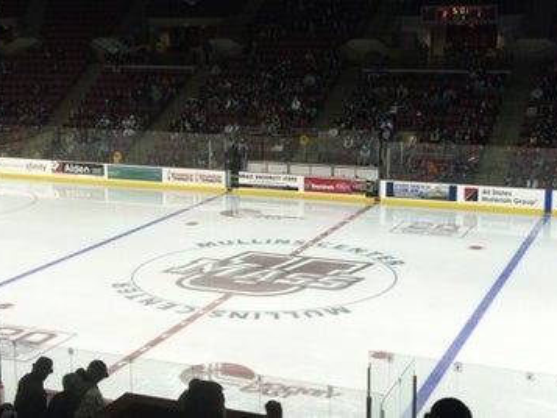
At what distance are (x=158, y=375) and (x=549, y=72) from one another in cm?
2475

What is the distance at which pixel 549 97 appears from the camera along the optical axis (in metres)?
30.7

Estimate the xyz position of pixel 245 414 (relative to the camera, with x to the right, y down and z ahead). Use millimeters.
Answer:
(-223, 1397, 7435)

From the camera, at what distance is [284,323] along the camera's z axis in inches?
627

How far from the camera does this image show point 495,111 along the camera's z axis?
101ft

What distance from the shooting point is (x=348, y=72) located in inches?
1373

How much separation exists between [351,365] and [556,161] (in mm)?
13148

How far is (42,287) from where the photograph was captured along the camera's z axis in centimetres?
1785

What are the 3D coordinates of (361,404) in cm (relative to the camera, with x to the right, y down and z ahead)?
(66, 157, 882)

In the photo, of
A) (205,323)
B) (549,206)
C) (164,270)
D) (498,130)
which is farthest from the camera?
(498,130)

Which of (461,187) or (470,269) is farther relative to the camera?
(461,187)

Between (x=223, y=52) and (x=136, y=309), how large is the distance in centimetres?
2210

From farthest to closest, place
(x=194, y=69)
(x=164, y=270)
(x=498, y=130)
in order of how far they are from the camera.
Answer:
1. (x=194, y=69)
2. (x=498, y=130)
3. (x=164, y=270)

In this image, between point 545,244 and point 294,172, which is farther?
point 294,172

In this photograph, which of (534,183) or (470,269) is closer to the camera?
(470,269)

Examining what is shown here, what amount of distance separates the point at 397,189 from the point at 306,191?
2.47m

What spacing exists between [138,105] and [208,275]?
16.2 m

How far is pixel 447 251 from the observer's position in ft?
69.7

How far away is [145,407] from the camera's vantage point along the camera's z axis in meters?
6.61

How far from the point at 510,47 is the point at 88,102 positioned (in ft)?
44.2

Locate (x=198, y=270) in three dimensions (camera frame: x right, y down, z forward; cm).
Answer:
(-141, 109, 1925)

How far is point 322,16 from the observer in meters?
37.8

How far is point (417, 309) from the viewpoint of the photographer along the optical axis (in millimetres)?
16826
